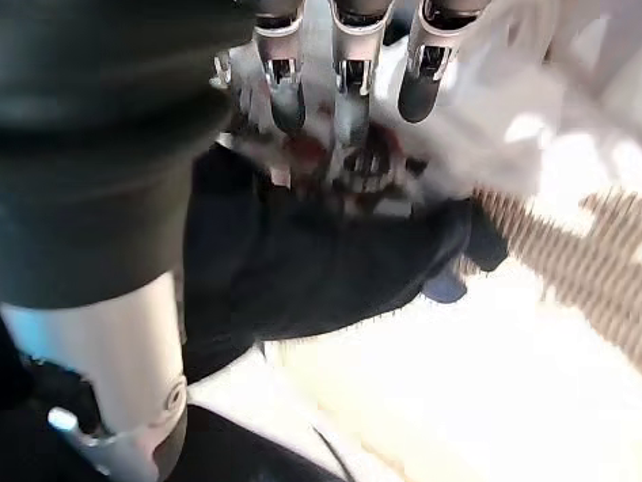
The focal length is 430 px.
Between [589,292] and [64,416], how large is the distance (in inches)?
11.65

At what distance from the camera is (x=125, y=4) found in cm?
4.4

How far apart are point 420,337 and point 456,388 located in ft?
0.17

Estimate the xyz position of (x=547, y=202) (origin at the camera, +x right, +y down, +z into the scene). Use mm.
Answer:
(137, -23, 269)

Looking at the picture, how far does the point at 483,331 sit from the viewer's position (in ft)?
1.09

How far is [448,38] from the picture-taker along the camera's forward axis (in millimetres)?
124

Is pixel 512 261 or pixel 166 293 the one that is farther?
pixel 512 261

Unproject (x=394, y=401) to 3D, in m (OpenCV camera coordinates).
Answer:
(0.072, 0.159, 0.434)

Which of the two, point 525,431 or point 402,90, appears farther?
point 525,431

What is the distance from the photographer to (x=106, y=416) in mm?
77

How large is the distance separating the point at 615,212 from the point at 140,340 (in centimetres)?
27.0

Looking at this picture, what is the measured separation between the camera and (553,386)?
0.32 metres

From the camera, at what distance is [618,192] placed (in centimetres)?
24.7

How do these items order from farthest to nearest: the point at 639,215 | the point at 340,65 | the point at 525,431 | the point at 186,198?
the point at 525,431 → the point at 639,215 → the point at 340,65 → the point at 186,198

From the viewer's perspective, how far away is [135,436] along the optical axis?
0.08m

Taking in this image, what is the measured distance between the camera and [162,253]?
0.07 m

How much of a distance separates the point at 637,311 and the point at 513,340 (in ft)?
0.26

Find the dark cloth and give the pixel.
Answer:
(331, 257)
